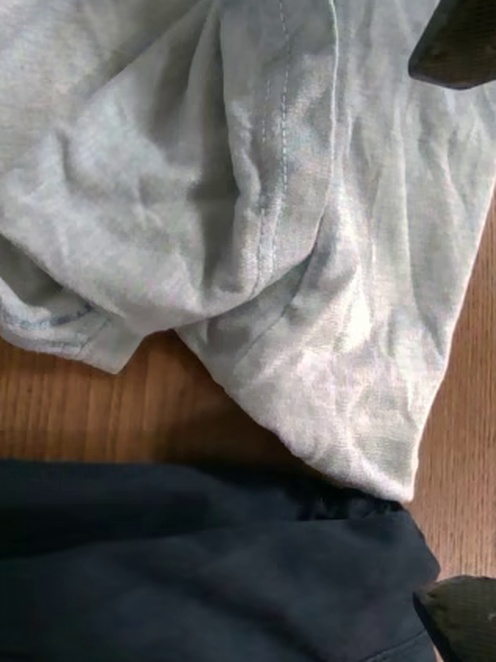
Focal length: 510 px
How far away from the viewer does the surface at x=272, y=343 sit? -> 15.3 centimeters.
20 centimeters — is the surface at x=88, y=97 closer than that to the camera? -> Yes.
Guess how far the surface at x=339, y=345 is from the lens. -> 16.0 centimeters.
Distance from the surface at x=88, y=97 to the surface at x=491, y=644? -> 17.7 centimeters.
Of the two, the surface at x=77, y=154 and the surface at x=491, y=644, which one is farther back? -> The surface at x=77, y=154.
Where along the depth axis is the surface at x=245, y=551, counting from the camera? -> 14.1 centimeters.
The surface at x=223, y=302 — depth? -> 14.7 centimeters.
